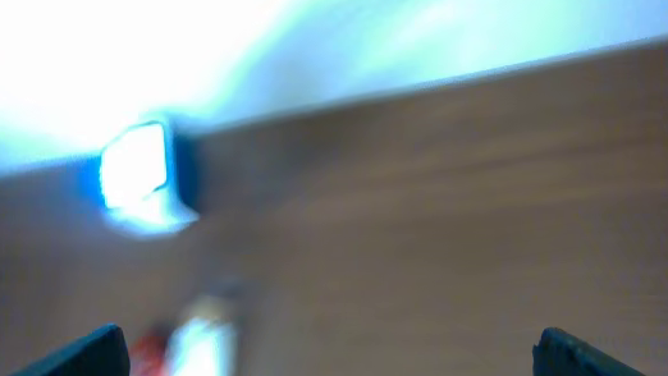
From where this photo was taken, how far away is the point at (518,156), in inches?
16.5 in
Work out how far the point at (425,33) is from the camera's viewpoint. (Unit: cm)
39.9 cm
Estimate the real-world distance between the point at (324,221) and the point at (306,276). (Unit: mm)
65 mm
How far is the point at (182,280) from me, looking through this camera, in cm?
51.3 cm
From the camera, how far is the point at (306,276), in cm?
45.3 cm
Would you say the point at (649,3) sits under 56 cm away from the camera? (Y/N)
Y
